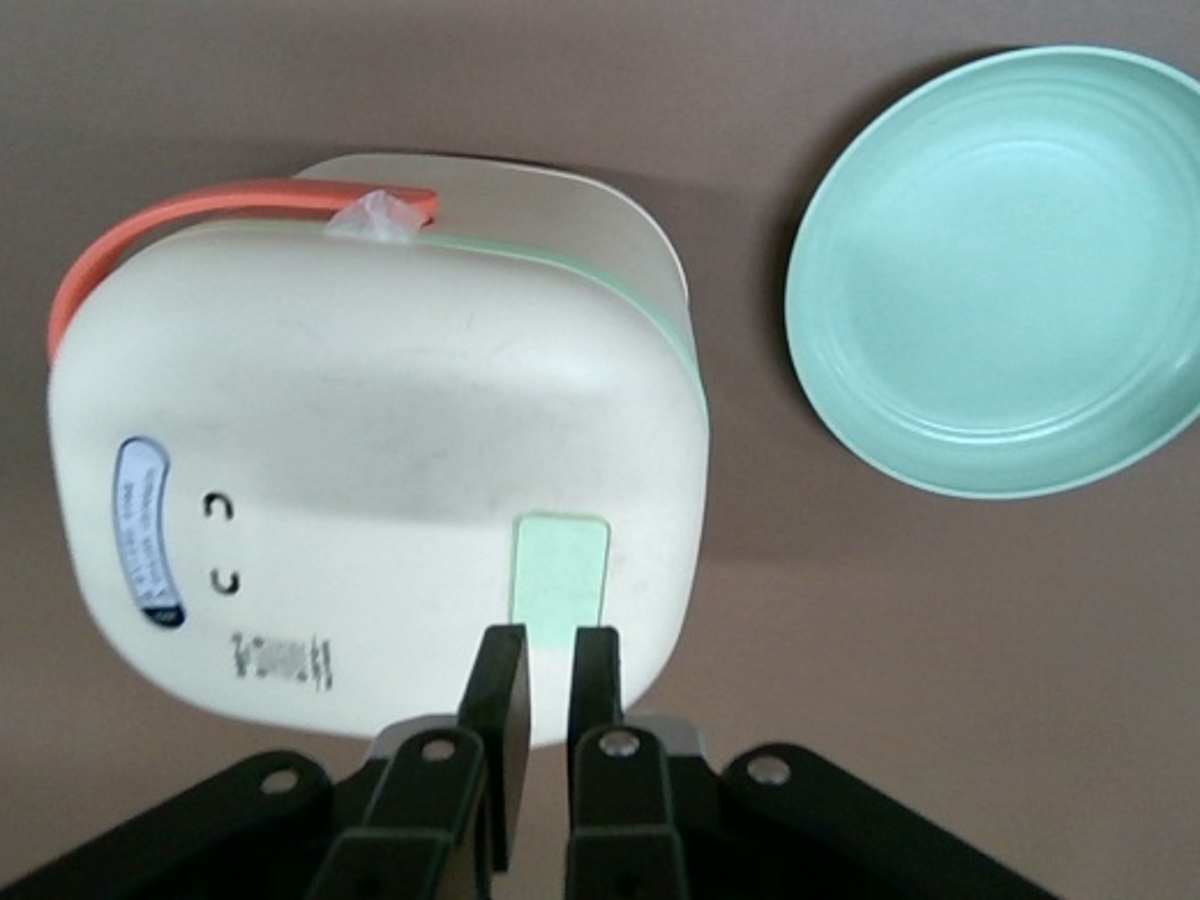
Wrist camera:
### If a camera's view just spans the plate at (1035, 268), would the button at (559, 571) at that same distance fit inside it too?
Yes

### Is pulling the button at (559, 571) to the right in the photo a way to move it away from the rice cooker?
Yes

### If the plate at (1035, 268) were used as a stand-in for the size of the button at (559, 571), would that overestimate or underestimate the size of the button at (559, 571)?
Overestimate

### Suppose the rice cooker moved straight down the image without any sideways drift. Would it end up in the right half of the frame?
No

